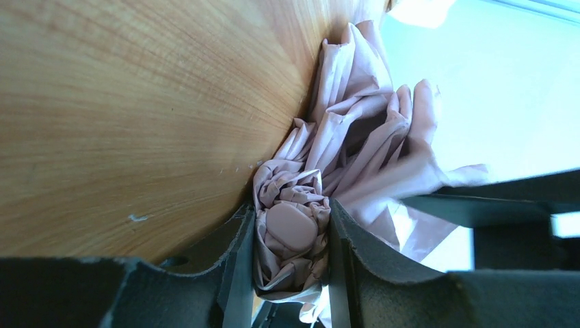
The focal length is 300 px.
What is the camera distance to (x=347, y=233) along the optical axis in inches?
3.88

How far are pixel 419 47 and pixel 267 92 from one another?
0.739 metres

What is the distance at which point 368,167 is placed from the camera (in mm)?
175

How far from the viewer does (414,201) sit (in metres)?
0.179

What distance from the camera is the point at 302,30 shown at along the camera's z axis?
0.415ft

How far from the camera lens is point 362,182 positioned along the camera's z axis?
17.3 cm

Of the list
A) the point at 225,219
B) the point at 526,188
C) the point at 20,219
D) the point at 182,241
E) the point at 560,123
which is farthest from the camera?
the point at 560,123

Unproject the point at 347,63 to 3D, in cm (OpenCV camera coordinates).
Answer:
(3.1, -6.2, 17.5)

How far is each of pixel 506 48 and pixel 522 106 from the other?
0.466ft

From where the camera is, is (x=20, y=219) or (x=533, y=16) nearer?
(x=20, y=219)

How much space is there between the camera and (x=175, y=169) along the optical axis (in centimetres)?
7.2

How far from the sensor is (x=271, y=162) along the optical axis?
0.146 meters

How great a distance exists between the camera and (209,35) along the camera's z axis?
0.064 meters

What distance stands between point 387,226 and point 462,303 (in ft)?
0.469

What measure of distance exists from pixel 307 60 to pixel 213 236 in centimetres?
10.4

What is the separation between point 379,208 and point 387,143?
3.8 cm

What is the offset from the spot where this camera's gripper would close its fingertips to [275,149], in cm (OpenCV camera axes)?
(-0.9, -2.7, 1.1)

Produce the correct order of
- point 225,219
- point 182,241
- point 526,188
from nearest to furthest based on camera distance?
point 182,241, point 225,219, point 526,188

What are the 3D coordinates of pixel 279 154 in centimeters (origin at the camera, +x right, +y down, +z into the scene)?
(-0.9, -0.7, 16.1)

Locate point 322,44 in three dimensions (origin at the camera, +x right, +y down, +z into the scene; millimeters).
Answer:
(16, -70, 169)

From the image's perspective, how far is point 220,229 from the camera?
0.100 meters

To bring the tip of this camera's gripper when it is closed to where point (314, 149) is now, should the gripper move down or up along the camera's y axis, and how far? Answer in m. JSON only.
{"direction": "up", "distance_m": 0.027}

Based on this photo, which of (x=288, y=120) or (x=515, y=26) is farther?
(x=515, y=26)

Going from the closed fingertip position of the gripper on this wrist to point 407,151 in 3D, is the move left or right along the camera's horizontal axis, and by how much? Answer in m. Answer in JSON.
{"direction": "right", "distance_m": 0.068}

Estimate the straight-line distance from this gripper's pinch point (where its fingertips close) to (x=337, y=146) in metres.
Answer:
0.045

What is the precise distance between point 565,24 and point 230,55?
92.1cm

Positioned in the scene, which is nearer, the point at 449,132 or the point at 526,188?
the point at 526,188
